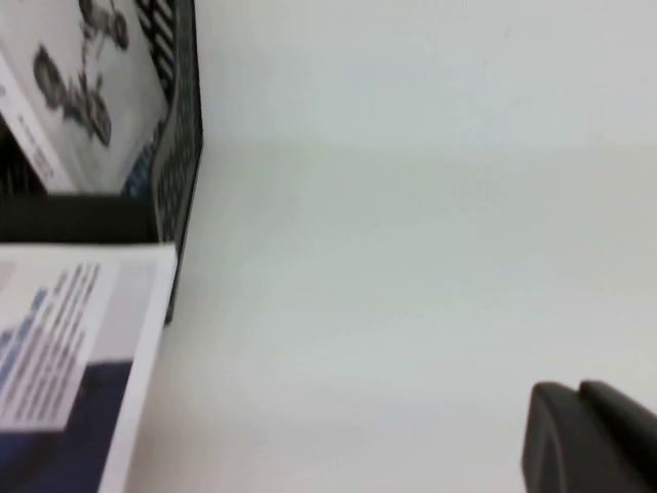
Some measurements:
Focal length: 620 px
What's the camera depth reading for the printed book cover near (x=72, y=339)?
(A) 27.3 cm
(B) 14.2 cm
(A)
Say how far the printed book cover near (x=72, y=339) is from point (x=129, y=38).
(A) 12.5 cm
(B) 49.1 cm
(C) 97.4 cm
(D) 24.8 cm
(D)
Depth estimate for point (x=356, y=207), please.
(A) 50.0 cm
(B) 100.2 cm
(A)
Distance of point (x=186, y=243) from the lens?
(A) 31.3 cm
(B) 44.8 cm
(C) 21.8 cm
(D) 64.3 cm
(B)
I need to know: is point (x=172, y=212) over 20 cm from the camera?
(A) No
(B) Yes
(B)
How far would I have to move to get from point (x=294, y=445) to point (x=356, y=207) in a straight line?
(A) 23.1 cm
(B) 36.8 cm
(A)
What's the spatial distance between point (x=439, y=223) and point (x=172, y=212)?
(A) 33.6 cm
(B) 21.1 cm
(B)
Depth-wise, which is further back, point (x=439, y=223) or point (x=294, y=445)?
(A) point (x=439, y=223)
(B) point (x=294, y=445)
(A)
